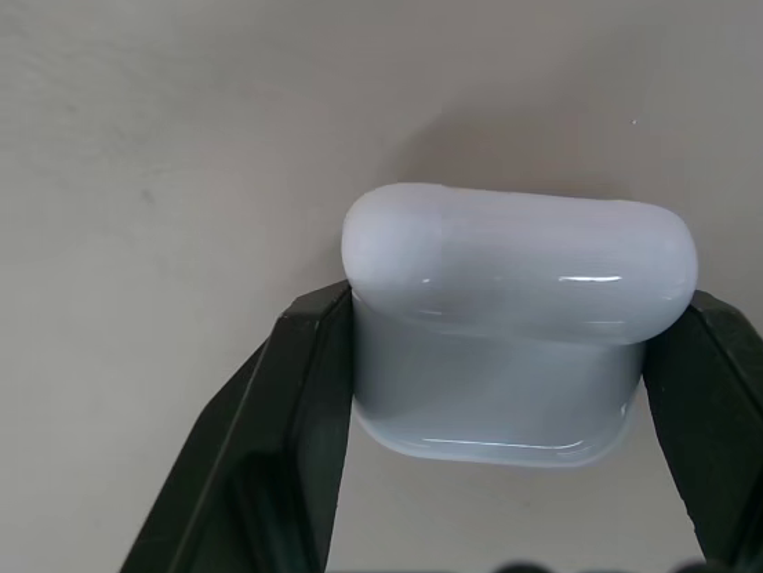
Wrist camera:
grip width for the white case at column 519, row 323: 46 millimeters
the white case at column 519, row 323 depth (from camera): 80 millimeters
